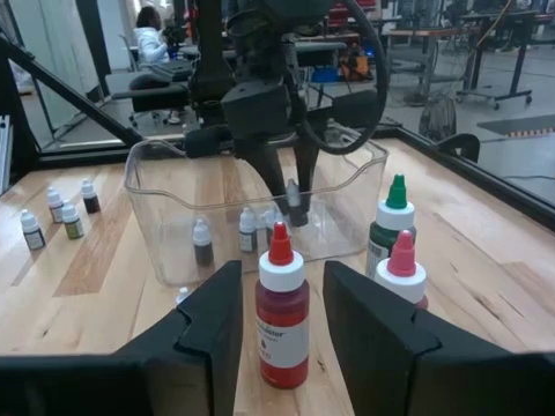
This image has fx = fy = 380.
What depth would a depth sensor at the camera report for the spot at [115, 260]?
Answer:
15.8 inches
I'd like to know the distance between the spot at [354, 359] and the spot at [115, 260].
Answer:
14.7 inches
Please verify whether the lens is less than 310 inches from the spot at [61, 113]. (yes/no)
Answer:
Yes
Verify: the spot at [393, 381] has smaller depth from the camera than the spot at [155, 295]. (yes/no)
Answer:
Yes
Tell me the distance between the spot at [31, 28] and the spot at [155, 295].
Answer:
164.2 inches
Is the spot at [90, 255] further away from the camera than the spot at [31, 28]? (yes/no)
Answer:
No
Estimate how far from the lens the spot at [354, 359] is.
Answer:
3.3 inches
